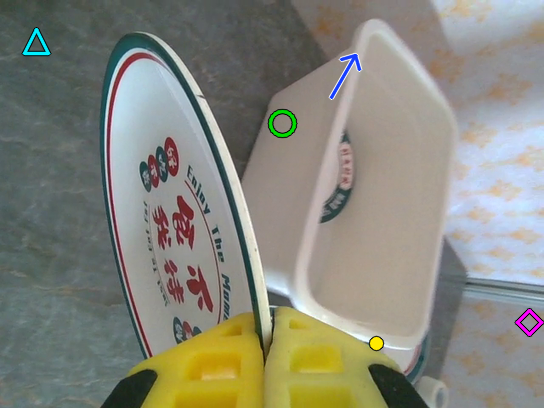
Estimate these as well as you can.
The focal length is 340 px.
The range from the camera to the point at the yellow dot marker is 34 centimeters.
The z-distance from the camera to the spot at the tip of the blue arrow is 34 centimeters.
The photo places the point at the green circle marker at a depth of 43 centimeters.
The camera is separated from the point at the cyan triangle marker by 32 centimeters.
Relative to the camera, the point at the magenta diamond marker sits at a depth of 77 centimeters.
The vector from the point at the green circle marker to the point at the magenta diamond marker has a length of 78 centimeters.
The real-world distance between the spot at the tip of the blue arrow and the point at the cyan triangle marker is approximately 31 centimeters.
